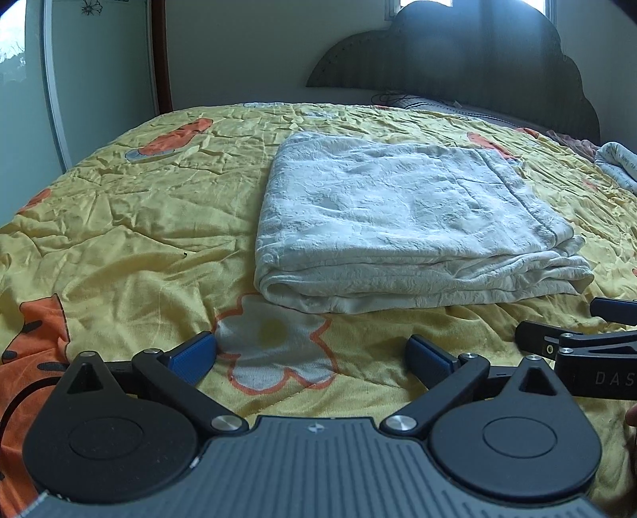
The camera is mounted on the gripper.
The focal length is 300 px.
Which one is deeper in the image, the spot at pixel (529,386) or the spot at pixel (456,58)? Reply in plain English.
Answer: The spot at pixel (456,58) is further away.
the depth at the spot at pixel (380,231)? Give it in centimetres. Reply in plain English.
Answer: Roughly 18.4 cm.
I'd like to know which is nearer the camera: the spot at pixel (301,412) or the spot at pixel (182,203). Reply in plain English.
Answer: The spot at pixel (301,412) is in front.
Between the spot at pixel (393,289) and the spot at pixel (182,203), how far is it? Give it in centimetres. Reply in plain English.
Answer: Straight line: 20.1 cm.
